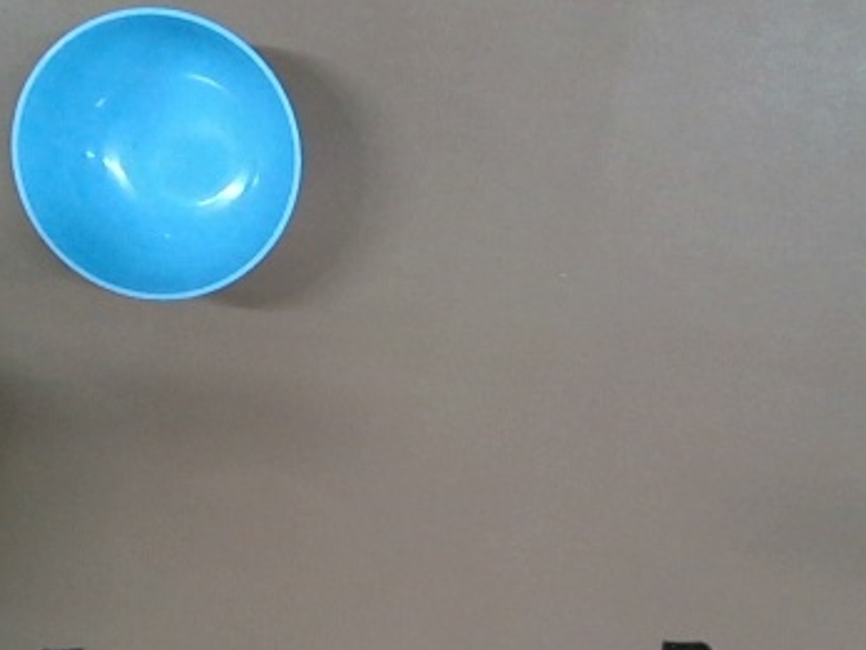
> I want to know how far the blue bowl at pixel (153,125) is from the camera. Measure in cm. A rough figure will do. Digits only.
49
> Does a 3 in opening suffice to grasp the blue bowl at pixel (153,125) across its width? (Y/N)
N.
